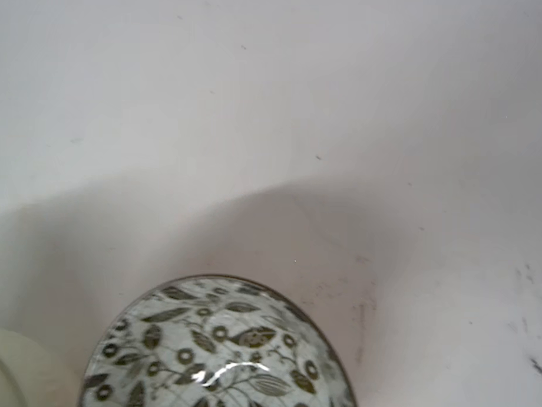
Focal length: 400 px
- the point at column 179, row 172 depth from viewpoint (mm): 233
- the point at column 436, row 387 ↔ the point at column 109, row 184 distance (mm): 207
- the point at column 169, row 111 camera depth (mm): 242
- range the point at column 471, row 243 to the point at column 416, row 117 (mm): 64
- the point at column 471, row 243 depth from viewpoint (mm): 185
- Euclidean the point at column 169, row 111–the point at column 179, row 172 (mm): 37
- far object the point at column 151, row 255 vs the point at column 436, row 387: point at column 151, row 255
